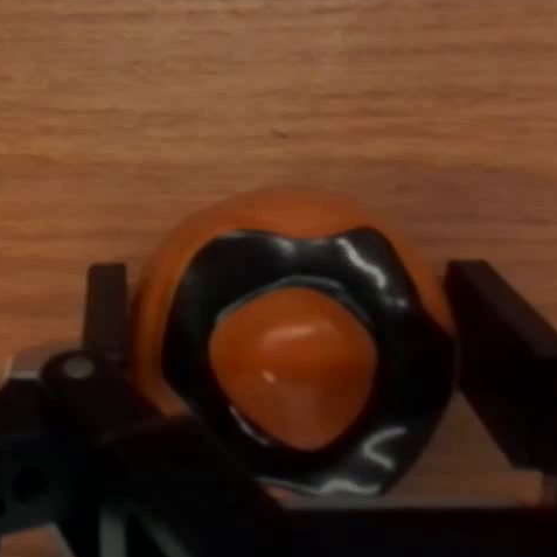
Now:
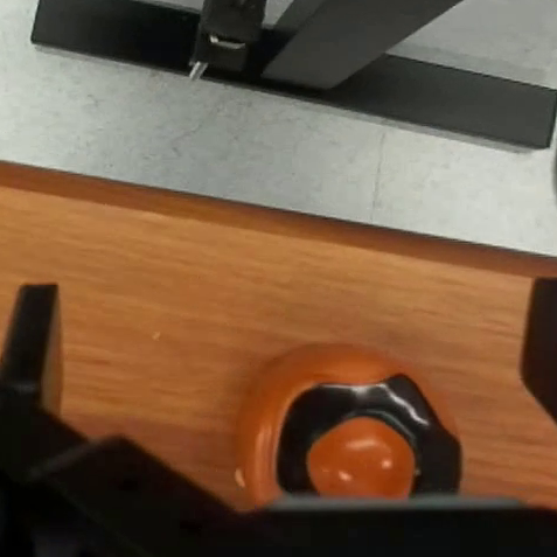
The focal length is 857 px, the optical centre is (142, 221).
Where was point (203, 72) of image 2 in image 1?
out of view
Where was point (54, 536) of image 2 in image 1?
on the gripper
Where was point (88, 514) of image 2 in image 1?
on the gripper
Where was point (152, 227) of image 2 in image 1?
out of view
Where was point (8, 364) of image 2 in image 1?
on the gripper
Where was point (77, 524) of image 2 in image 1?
on the gripper
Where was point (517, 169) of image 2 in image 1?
out of view
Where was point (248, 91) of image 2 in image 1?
out of view
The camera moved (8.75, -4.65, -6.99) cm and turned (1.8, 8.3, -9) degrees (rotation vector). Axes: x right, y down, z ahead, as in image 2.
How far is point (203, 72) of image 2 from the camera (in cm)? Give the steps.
In image 1: out of view, so can't triangulate
Depth ≈ 98.9 cm
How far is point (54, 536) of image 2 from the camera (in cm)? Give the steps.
In image 1: it moves with the camera, so can't triangulate
Depth ≈ 9.3 cm
